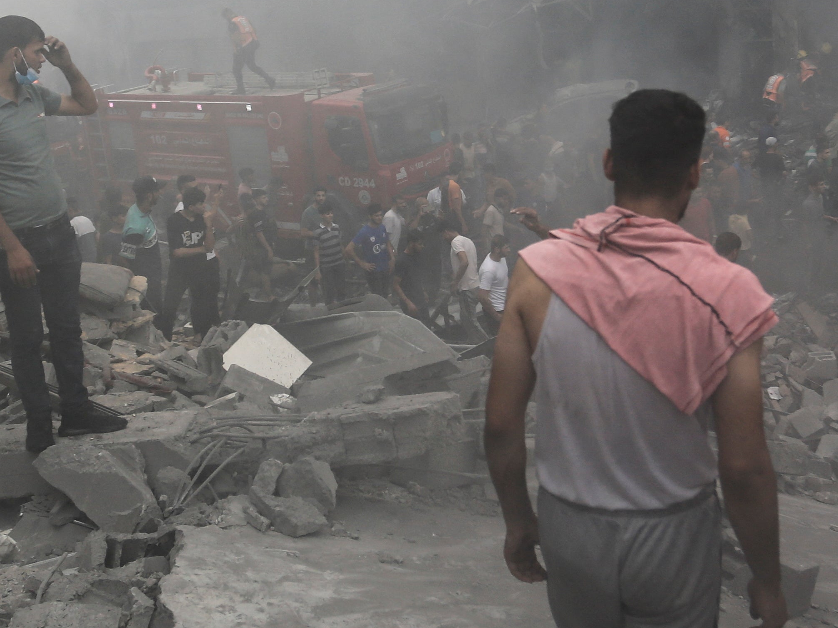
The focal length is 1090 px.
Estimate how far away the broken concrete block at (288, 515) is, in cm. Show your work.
Endpoints: (248, 507), (330, 523)
Actual size ≈ 28.1 cm
Apparent size = √((330 - 248)² + (523 - 507)²) = 84 px
Distance from the camera = focal length · actual size / apparent size = 1090 · 28.1 / 84 = 364.6 cm
